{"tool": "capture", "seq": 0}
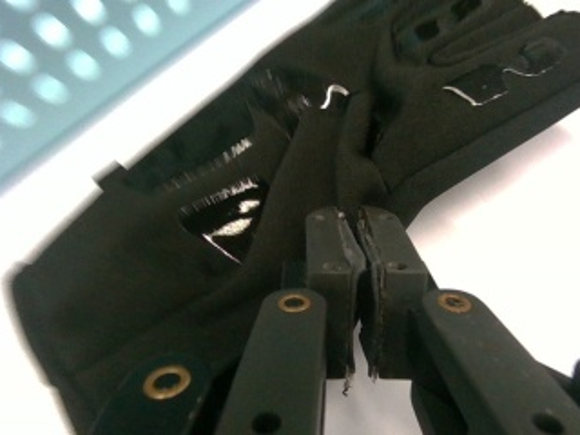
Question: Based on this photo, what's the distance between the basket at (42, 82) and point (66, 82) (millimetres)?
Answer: 8 mm.

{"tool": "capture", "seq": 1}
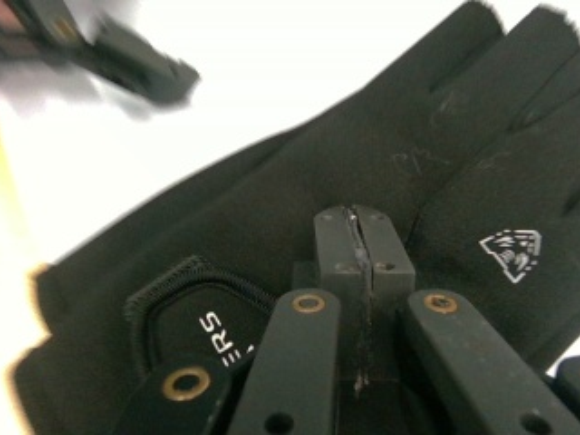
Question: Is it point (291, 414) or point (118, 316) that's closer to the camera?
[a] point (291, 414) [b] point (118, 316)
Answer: a

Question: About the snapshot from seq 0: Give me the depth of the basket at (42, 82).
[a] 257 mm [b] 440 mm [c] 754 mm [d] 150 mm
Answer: d

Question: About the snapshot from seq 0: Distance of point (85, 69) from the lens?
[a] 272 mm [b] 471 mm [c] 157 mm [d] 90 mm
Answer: c

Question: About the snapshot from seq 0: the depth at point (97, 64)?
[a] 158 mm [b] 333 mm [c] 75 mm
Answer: a

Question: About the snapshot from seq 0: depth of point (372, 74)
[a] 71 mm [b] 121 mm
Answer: b

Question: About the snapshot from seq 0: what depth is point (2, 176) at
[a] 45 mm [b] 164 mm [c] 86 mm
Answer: b

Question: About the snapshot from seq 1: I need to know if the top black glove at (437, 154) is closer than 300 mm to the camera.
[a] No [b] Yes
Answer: b

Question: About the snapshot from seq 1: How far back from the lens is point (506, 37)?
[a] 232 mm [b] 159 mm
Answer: b

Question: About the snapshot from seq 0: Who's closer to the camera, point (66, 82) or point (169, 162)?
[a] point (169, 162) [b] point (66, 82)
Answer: a

